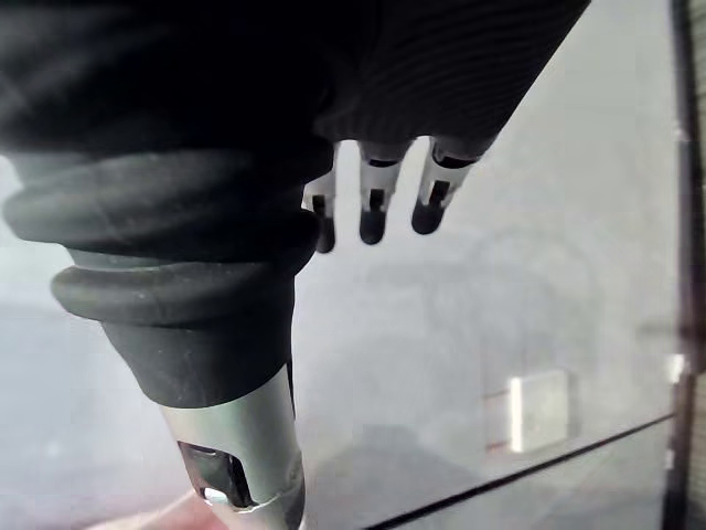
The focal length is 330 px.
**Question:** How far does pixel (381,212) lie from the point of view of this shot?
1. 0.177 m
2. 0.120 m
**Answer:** 1

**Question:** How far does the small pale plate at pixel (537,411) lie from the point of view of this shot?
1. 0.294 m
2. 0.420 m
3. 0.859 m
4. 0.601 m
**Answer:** 2

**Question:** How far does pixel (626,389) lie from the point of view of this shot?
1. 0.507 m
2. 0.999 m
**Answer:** 1

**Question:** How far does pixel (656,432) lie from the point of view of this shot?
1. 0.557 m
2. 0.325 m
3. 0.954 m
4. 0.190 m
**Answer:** 1

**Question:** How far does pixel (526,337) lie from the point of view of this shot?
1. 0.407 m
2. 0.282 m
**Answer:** 1

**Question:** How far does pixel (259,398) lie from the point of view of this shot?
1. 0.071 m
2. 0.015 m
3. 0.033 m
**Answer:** 1

